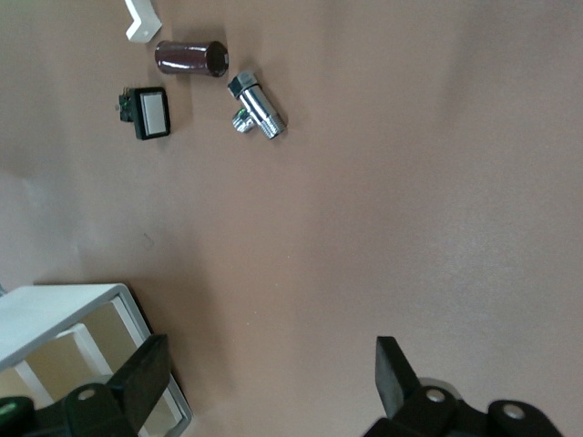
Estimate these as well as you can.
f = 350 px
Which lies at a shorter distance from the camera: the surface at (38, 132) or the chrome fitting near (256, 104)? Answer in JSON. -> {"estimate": "chrome fitting near (256, 104)"}
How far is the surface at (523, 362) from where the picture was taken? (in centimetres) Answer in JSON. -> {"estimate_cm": 29.0}
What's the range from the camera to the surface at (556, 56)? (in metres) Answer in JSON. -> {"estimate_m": 0.209}
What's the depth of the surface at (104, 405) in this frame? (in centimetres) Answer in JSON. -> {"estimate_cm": 9.9}
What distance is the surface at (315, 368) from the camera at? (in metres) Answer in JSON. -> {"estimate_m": 0.413}
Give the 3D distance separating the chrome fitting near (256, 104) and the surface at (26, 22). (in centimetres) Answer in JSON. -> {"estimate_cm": 34.6}
